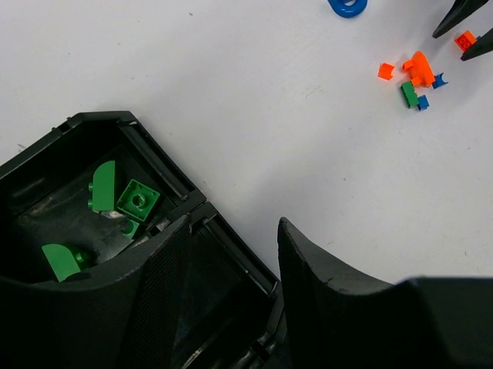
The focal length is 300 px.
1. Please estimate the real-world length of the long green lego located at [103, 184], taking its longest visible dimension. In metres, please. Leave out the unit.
0.043
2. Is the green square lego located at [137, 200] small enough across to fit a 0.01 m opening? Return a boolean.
false
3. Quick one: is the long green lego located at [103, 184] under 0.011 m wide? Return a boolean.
false
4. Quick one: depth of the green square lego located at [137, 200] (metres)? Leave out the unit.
0.294
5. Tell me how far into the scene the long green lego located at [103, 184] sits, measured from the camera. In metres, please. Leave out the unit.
0.277
